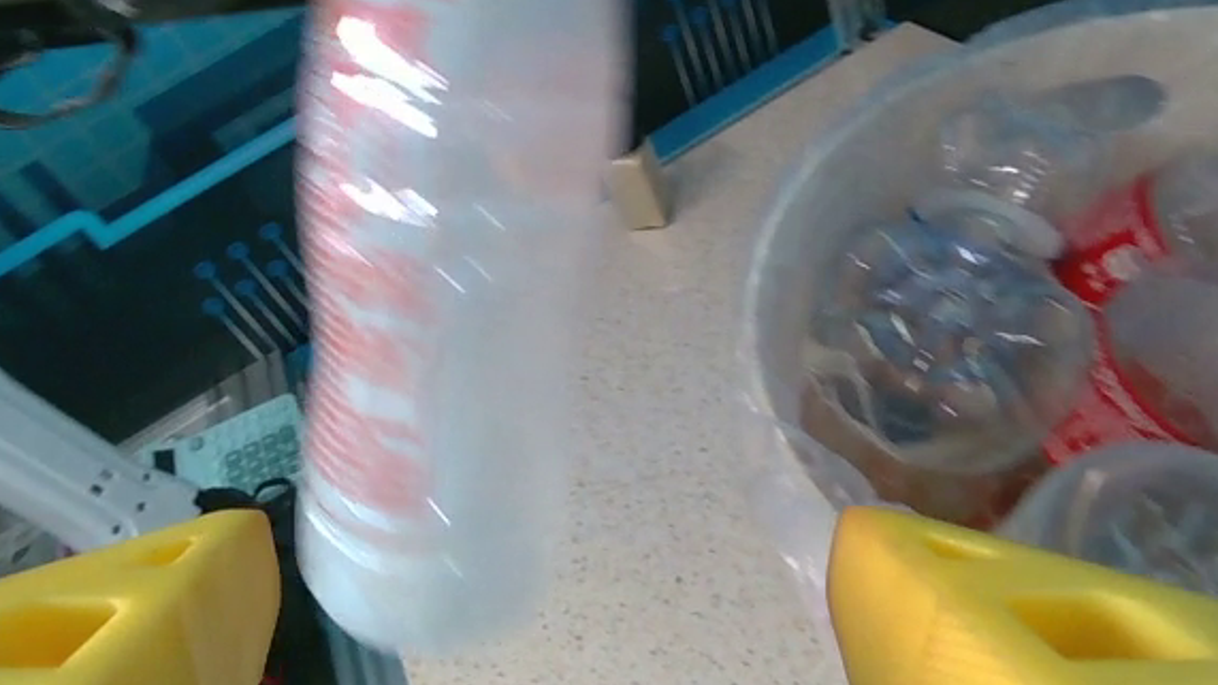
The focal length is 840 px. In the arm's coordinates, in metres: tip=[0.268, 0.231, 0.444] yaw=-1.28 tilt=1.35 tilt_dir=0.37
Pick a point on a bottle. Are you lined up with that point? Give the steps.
Bottle: pixel (461, 88)
Spot straight below the gripper: below the picture
Error right in the picture ~ -0.003 m
Error up in the picture ~ 0.060 m
Picture right, in the arm's axes = (cos(yaw), sin(yaw)) = (cos(-1.28), sin(-1.28)) = (0.287, -0.958)
Picture up, in the arm's axes = (-sin(yaw), cos(yaw)) = (0.958, 0.287)
Move = error right * picture right + error up * picture up = -0.003 * (0.287, -0.958) + 0.060 * (0.958, 0.287) = (0.057, 0.020) m
New position = tip + move = (0.268, 0.231) + (0.057, 0.020) = (0.325, 0.251) m
Distance to move = sqrt(0.057**2 + 0.020**2) = 0.060 m
Lined up (within 0.02 m)? 0.060 >= 0.02, so no
